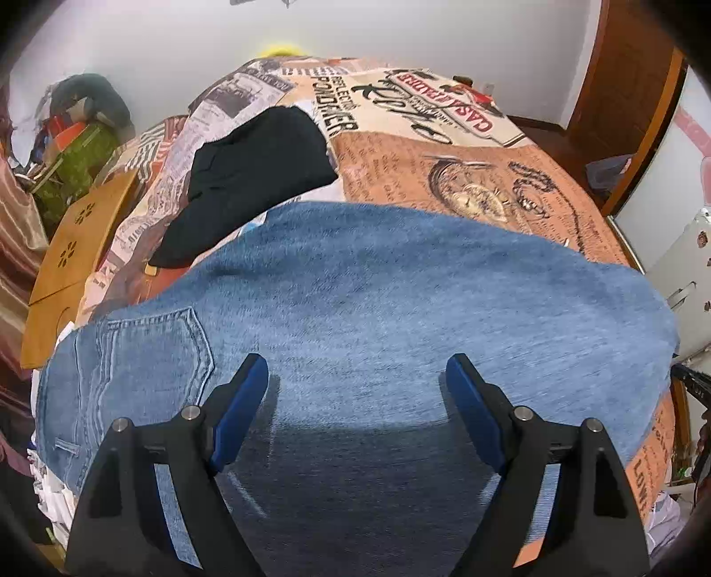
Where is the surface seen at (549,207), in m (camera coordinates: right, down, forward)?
(0.253, -0.105, 0.282)

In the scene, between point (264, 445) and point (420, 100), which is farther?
point (420, 100)

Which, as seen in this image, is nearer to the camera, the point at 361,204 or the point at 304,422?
the point at 304,422

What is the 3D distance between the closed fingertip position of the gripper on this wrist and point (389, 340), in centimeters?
2.3

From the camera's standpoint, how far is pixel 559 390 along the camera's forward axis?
0.114 m

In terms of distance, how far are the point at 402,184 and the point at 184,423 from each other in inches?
10.12

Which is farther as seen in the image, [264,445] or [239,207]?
[239,207]

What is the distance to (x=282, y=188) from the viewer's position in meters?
0.255

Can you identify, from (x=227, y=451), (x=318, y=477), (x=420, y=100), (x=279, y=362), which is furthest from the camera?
(x=420, y=100)

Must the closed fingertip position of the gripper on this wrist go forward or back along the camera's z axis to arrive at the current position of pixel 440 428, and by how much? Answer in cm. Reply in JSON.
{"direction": "back", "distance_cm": 2.0}

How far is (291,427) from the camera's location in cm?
11.5

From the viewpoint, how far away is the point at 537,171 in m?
0.315

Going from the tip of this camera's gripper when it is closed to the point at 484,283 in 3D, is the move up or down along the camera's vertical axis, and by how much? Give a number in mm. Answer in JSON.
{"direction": "up", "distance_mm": 37}

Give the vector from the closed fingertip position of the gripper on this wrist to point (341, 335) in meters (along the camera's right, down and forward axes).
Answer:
(-0.008, -0.009, 0.017)

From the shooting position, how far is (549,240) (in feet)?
0.602

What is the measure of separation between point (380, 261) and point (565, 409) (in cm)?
14.6

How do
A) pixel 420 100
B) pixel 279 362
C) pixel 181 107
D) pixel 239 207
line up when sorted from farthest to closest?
1. pixel 181 107
2. pixel 420 100
3. pixel 239 207
4. pixel 279 362

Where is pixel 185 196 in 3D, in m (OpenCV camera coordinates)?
(-0.284, -0.151, 0.372)

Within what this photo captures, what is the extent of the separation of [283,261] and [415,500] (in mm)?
156

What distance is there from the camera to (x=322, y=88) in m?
0.455

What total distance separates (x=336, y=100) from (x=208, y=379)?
1.722 feet

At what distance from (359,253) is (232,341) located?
9.6 cm

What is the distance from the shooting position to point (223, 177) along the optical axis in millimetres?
317

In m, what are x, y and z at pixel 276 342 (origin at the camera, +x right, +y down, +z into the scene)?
(-0.045, 0.031, 0.148)

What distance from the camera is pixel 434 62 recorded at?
110.7cm

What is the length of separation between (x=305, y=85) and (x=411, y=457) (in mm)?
619

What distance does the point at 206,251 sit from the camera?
0.262 meters
